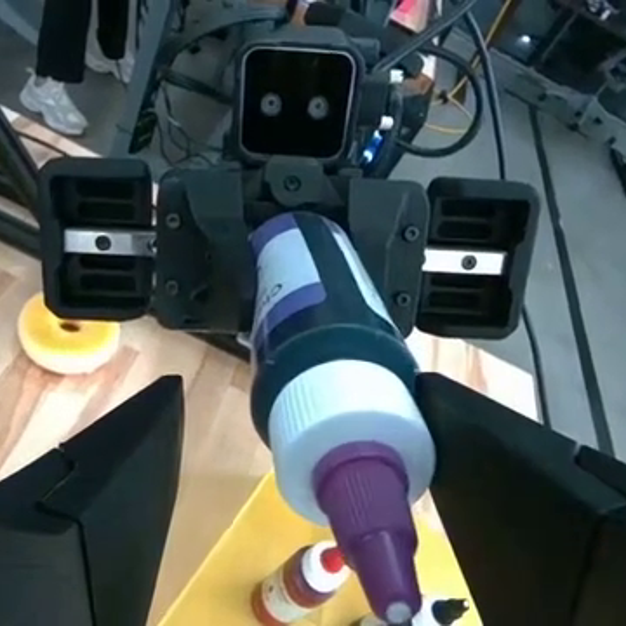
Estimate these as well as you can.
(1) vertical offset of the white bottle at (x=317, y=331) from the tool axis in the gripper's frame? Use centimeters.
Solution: Up 1.5 cm.
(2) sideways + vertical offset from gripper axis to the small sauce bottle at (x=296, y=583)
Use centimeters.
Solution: Right 1.4 cm and down 23.6 cm.
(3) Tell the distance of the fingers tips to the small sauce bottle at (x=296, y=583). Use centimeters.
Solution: 29.7 cm.
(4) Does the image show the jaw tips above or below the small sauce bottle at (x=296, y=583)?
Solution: Above.
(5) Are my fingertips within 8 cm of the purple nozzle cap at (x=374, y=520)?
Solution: Yes.
